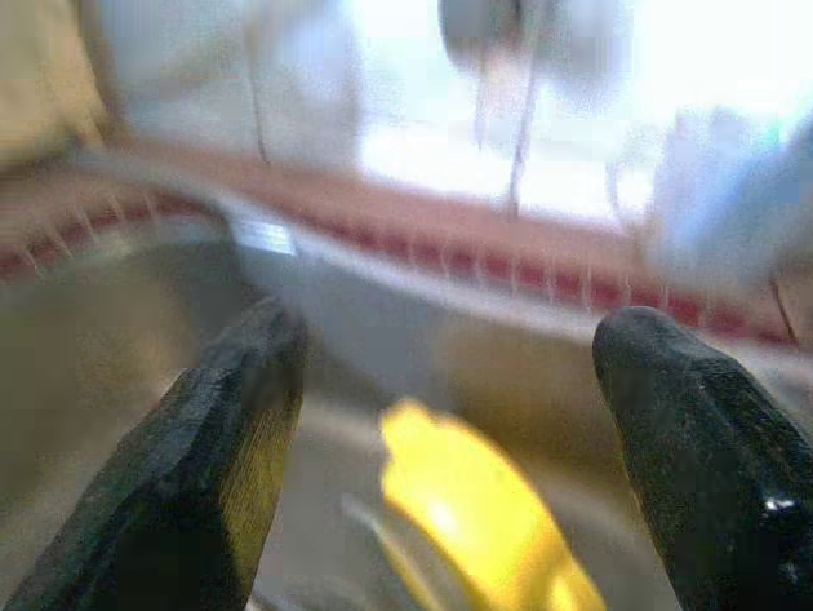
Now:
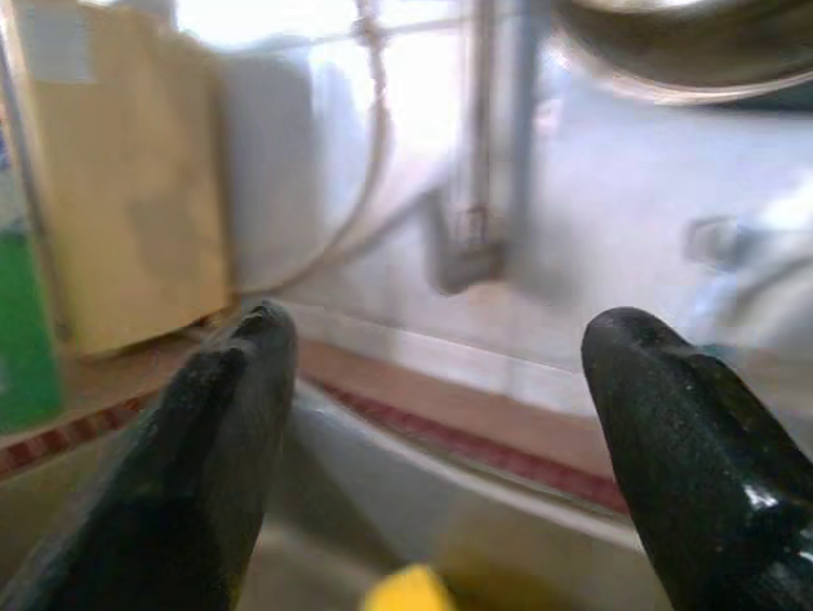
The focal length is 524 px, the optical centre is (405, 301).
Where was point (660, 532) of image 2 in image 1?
on the gripper
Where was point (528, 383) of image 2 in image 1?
[539, 186]
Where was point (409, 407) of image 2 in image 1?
[400, 226]
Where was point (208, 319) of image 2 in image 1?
[76, 127]
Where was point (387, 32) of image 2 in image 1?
out of view
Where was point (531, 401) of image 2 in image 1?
[540, 208]
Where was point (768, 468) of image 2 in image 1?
on the gripper
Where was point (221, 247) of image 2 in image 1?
[71, 10]
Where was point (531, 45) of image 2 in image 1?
out of view
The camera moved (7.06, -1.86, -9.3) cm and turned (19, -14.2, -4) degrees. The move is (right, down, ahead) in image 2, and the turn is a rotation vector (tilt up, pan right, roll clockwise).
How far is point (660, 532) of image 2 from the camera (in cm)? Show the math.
In image 1: it moves with the camera, so can't triangulate
Depth by eye: about 7.4 cm
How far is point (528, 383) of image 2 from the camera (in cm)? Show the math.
In image 1: (539, 186)
Lens distortion: small
With the camera's turn undone = (539, 186) rotated by (-19, 14.2, 4) degrees = (690, 375)
Disparity in x = 690 - 528 = 162 px
Pixels from centre = 690 - 405 = 285 px
Depth = (focal length * move right - pixels from centre * move ahead) / disparity = (524 * 7.06 - 285 * (-9.3)) / 162 = (3699.44 - (-2650.5)) / 162 = 6349.94 / 162 = 39.2 cm
